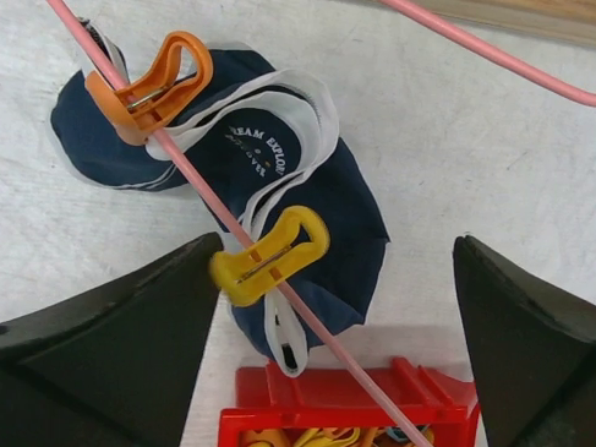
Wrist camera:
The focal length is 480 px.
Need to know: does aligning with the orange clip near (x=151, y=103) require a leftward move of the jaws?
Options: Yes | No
Yes
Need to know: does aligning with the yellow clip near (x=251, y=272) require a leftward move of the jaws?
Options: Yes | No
Yes
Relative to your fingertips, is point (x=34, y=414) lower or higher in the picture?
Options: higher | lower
lower
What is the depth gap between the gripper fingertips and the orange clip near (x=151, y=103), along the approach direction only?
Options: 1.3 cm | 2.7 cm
2.7 cm
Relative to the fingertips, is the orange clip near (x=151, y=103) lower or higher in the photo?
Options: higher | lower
higher
